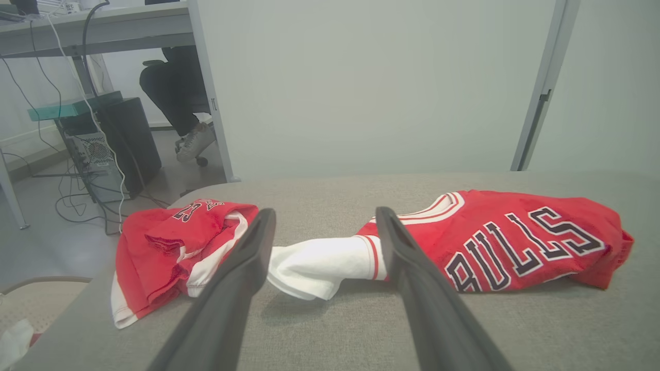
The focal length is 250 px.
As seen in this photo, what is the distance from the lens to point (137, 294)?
10.88 inches

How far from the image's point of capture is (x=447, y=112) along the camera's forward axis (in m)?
0.786

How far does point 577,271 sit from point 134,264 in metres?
0.489

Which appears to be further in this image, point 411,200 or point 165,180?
point 165,180

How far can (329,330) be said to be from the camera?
23.9 cm

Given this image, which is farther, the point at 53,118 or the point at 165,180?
the point at 165,180

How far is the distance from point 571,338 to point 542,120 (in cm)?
82.3

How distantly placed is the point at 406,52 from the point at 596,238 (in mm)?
659

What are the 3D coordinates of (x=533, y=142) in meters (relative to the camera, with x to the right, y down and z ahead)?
(0.675, -0.183, 0.826)

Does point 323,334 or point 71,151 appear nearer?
point 323,334

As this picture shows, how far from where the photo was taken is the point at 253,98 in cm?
78.4

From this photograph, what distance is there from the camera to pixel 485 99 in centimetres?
76.5

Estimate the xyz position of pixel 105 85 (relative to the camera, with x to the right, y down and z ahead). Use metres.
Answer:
(-2.252, -1.125, 2.441)

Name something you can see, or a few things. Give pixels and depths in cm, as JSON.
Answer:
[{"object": "computer tower", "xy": [98, 160], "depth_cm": 121.4}]

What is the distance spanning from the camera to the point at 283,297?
10.64 inches

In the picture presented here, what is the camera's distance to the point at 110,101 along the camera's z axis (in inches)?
49.57

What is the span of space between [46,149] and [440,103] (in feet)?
9.516

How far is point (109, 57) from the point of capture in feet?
7.588
